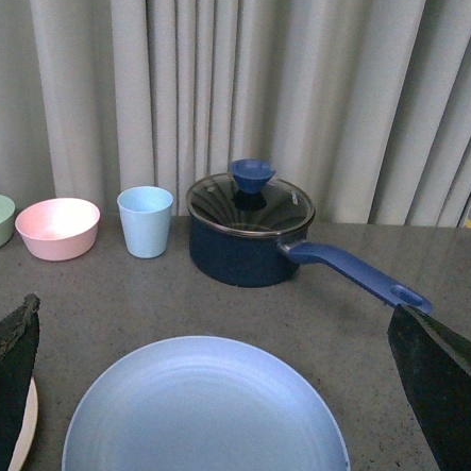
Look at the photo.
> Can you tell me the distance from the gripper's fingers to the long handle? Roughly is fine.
About 0.36 m.
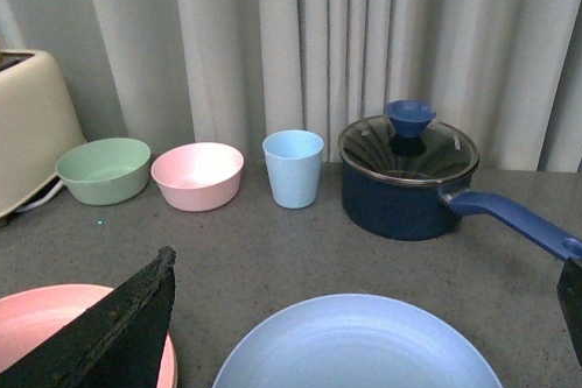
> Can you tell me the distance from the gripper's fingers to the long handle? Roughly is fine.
About 0.37 m.
